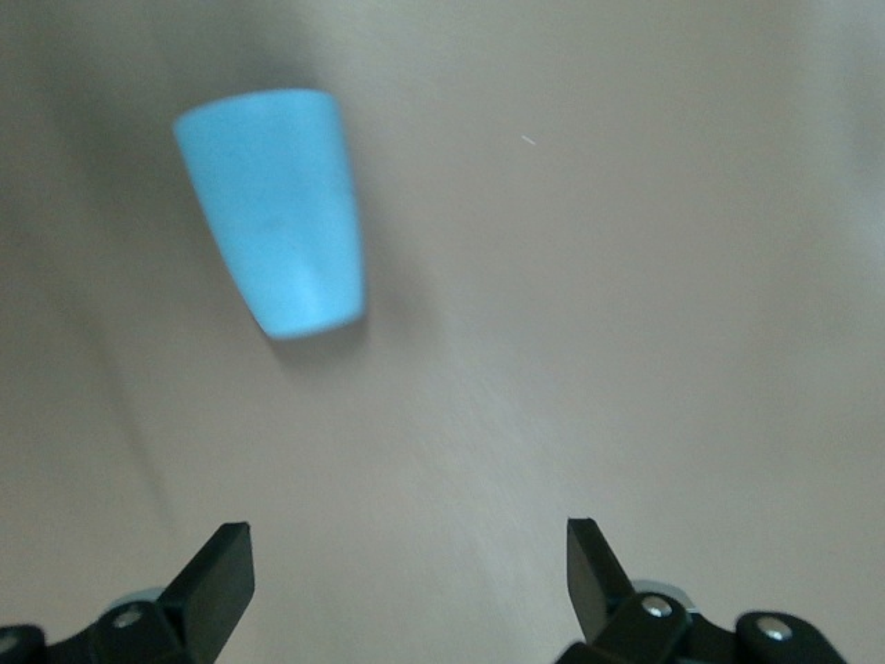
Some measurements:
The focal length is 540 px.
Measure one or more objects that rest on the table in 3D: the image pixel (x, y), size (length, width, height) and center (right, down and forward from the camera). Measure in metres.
blue cup: [270, 174], [0.107, 0.069, 0.071], [-0.075, -0.053, 0.265] m

